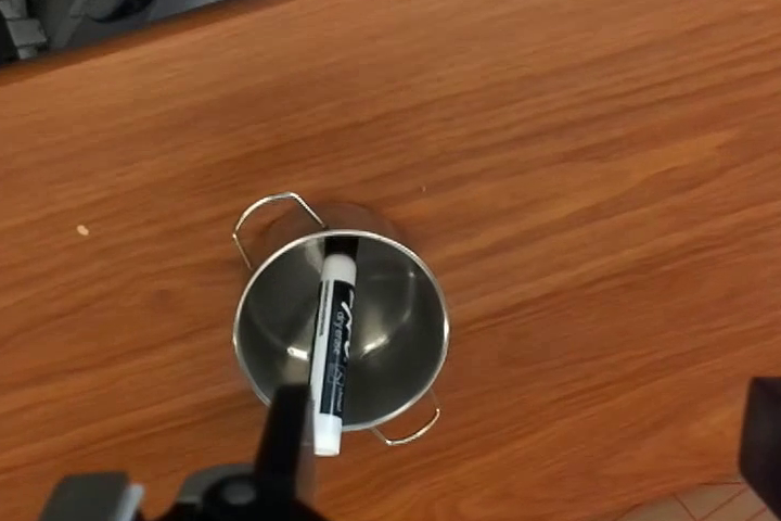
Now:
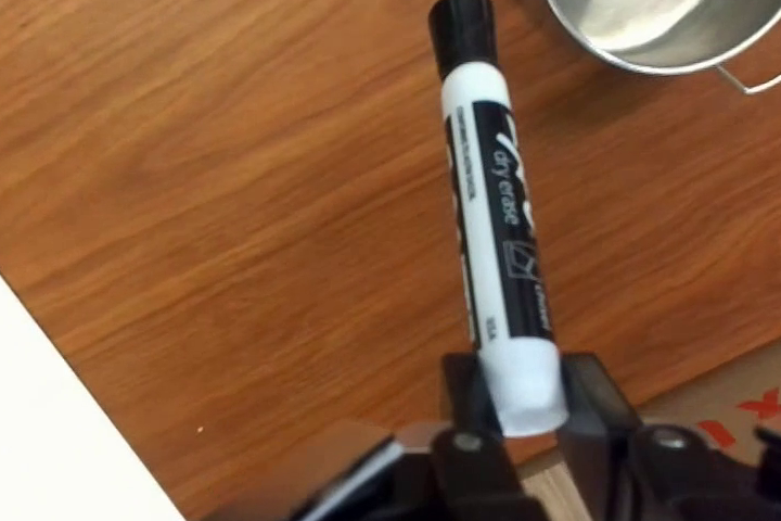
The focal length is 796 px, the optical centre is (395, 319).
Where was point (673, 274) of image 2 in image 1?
[352, 519]
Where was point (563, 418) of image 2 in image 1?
on the gripper
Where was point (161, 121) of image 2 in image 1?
out of view
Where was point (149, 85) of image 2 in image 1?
out of view
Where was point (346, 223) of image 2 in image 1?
[89, 451]
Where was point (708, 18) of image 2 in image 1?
[386, 361]
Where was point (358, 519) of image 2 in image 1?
on the gripper
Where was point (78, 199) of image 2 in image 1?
out of view
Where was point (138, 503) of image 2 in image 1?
out of view
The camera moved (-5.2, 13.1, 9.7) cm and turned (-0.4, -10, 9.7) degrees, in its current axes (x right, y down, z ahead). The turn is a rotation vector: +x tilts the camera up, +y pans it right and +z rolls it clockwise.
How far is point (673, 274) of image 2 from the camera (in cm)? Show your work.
In image 1: (352, 519)
Lens distortion: small
Without the rotation = (352, 519) rotated by (0.4, 10, -9.7) degrees = (525, 508)
Parallax in y = 508 − 274 = 234 px
Pixels from centre = 508 − 319 = 189 px
Depth = (focal length × move down − pixels from centre × move ahead) ÷ parallax = (796 × 13.1 − 189 × 9.7) ÷ 234 = (10427.6 − 1833.3) ÷ 234 = 8594.3 ÷ 234 = 36.7 cm
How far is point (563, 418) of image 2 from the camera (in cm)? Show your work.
In image 1: it moves with the camera, so can't triangulate
Depth ≈ 15.6 cm
